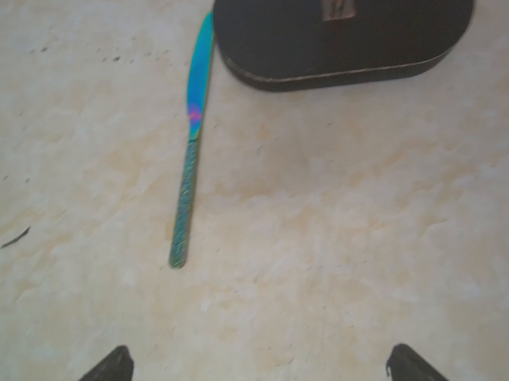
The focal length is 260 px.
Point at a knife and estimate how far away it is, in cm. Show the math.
Position in the image: (201, 56)
Opposite edges: (175, 268), (206, 16)
Span in pixels = sqrt((206 - 175)**2 + (268 - 16)**2) = 254 px
True span ~ 21.7 cm
Depth = focal length * true span / span in pixels = 260 * 21.7 / 254 = 22.2 cm
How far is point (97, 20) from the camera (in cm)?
25.9
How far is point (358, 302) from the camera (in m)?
0.203
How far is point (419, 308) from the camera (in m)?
0.199
